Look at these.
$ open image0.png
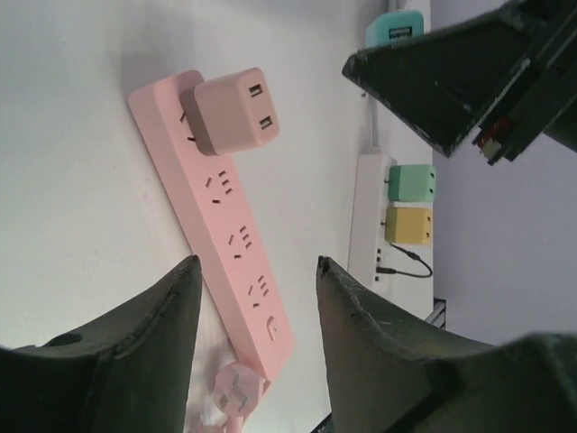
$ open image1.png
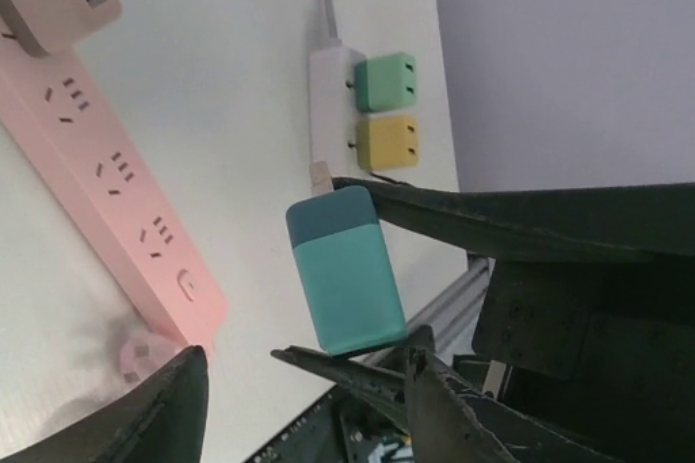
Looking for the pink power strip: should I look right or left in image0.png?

Left.

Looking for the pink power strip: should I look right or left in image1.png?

Left.

